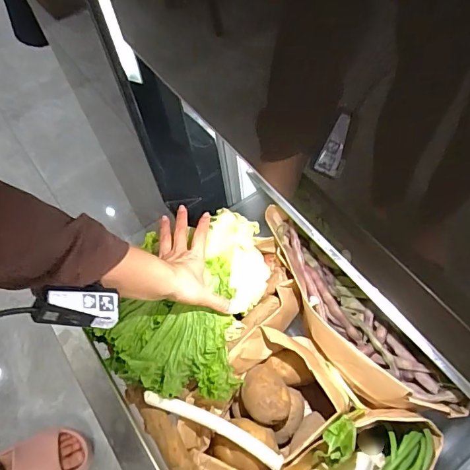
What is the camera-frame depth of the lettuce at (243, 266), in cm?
58.7
